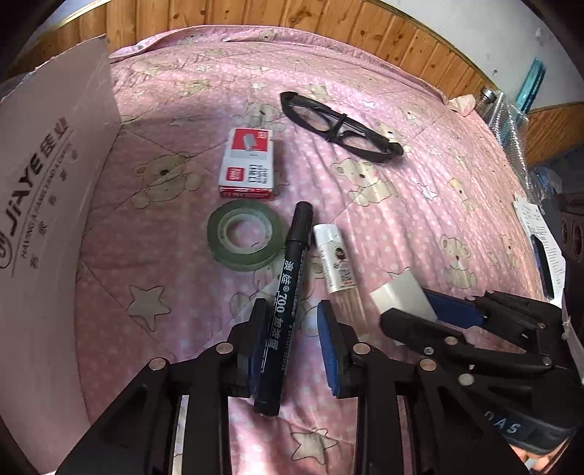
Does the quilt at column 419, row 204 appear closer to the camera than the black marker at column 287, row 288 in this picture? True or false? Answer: False.
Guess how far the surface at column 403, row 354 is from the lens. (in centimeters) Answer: Approximately 12.6 cm.
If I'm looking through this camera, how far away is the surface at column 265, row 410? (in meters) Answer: 0.092 m from the camera.
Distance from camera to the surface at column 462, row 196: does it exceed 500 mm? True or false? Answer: False.
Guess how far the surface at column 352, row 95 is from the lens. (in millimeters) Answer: I'd say 297 mm.
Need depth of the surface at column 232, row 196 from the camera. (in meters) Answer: About 0.151 m.
